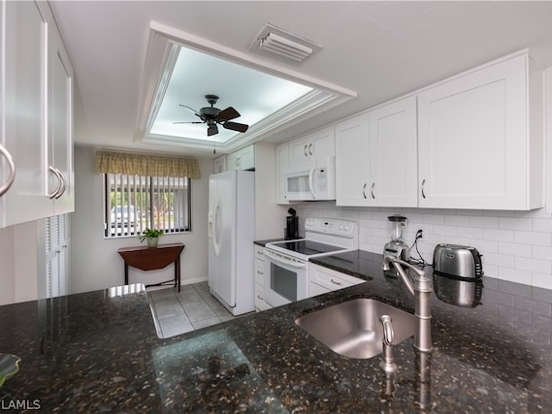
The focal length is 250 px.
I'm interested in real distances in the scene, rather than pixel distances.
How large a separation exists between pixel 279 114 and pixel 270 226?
62.6 inches

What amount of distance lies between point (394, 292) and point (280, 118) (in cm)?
188

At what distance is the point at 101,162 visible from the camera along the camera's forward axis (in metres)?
3.82

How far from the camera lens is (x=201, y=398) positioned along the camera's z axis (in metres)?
0.65

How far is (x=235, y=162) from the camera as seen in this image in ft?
12.9

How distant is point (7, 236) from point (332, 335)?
2087 mm

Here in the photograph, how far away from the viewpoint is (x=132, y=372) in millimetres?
761

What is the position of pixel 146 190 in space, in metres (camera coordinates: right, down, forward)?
(-2.14, -0.27, 4.25)

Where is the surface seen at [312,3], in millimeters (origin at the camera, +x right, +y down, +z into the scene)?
(152, -831, 1026)

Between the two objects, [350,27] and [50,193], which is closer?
[50,193]

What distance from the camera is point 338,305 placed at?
4.25ft

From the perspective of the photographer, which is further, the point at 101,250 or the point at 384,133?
the point at 101,250

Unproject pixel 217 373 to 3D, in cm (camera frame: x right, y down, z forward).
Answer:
(-17, 49, 75)

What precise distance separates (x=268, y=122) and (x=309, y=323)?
7.01 ft

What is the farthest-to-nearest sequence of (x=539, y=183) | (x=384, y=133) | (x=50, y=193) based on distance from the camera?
(x=384, y=133), (x=539, y=183), (x=50, y=193)

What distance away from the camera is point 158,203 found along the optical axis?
4.36 meters

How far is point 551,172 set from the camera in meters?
1.44

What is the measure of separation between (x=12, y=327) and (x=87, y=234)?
334cm

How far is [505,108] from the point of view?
4.50 feet

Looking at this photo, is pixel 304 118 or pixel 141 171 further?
pixel 141 171

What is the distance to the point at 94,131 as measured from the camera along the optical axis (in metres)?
2.97

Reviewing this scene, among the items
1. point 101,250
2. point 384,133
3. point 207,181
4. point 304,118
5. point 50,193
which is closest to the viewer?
point 50,193

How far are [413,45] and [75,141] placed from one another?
403 centimetres
